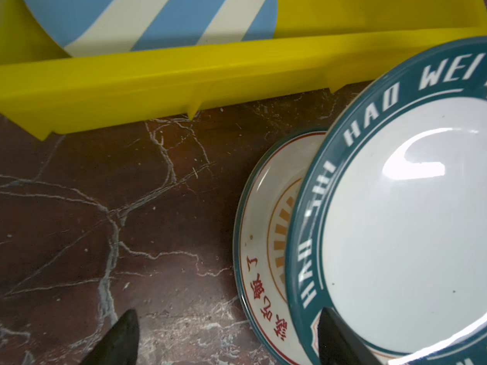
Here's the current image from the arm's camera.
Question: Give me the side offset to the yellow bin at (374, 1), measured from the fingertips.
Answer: 17.0cm right

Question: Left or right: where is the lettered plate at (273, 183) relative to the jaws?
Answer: right

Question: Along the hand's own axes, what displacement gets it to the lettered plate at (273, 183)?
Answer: 4.1cm right, 2.1cm down, 13.4cm forward

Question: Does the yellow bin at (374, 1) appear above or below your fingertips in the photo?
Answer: above

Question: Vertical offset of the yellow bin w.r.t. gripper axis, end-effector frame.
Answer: 11.8cm up

